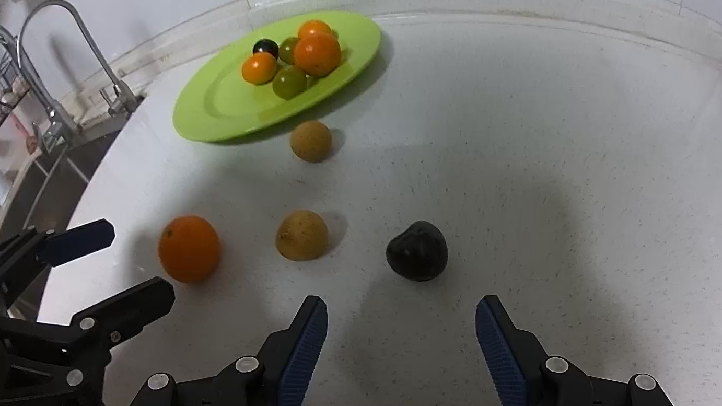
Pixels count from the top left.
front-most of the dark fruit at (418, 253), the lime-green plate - the dark fruit
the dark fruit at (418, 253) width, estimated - 2.7 cm
